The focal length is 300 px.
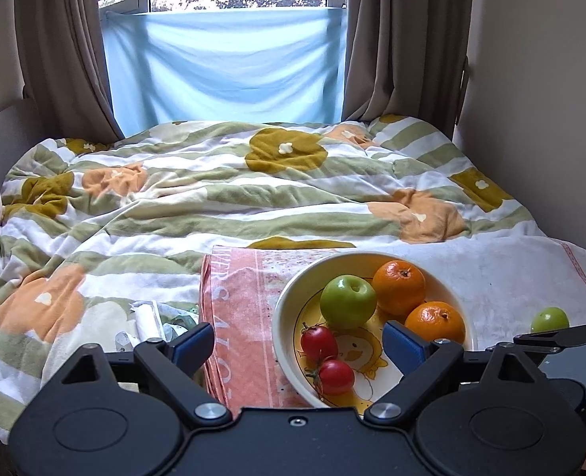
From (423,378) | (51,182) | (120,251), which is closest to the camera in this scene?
(423,378)

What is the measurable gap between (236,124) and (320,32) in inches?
26.80

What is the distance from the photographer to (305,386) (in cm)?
21.5

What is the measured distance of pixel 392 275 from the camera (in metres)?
0.281

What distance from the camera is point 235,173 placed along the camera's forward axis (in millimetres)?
878

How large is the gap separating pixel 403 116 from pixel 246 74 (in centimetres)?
76.2

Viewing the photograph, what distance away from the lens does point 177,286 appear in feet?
1.889

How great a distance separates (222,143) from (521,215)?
102.5cm

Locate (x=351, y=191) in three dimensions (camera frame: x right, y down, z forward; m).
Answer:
(0.163, -0.132, 0.819)

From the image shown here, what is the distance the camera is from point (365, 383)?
236 mm

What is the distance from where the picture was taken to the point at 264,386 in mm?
238

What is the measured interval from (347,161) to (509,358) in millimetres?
837

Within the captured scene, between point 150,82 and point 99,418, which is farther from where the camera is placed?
point 150,82

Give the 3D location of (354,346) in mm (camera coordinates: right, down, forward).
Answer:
(59, 103, 266)

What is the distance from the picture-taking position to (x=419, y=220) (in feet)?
2.425

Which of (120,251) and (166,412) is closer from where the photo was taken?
(166,412)

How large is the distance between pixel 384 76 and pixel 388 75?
0.028m

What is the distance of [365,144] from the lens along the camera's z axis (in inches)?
44.07

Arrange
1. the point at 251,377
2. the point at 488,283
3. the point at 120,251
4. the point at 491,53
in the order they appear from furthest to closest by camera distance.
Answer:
the point at 491,53
the point at 120,251
the point at 488,283
the point at 251,377

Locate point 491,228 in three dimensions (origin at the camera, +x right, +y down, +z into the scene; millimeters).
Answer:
(580, -37, 726)

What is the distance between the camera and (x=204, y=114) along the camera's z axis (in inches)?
52.87

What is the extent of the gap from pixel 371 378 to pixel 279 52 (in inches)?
56.30

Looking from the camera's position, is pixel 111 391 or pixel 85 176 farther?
pixel 85 176
